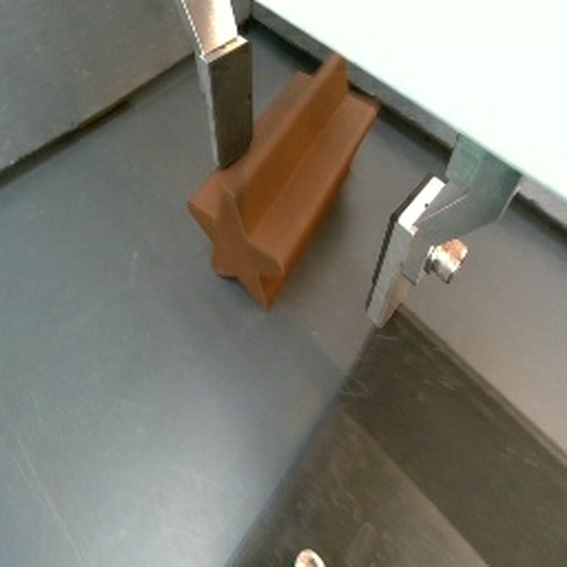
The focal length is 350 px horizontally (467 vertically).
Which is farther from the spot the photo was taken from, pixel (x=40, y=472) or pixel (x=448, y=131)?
Pixel (x=448, y=131).

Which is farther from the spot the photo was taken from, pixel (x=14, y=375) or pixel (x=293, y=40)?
Pixel (x=293, y=40).

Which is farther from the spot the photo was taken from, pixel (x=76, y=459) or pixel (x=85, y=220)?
Pixel (x=85, y=220).

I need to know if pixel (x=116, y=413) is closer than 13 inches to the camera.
Yep.

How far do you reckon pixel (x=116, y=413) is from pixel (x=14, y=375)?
2.0 inches.

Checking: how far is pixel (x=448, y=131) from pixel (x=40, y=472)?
10.1 inches.

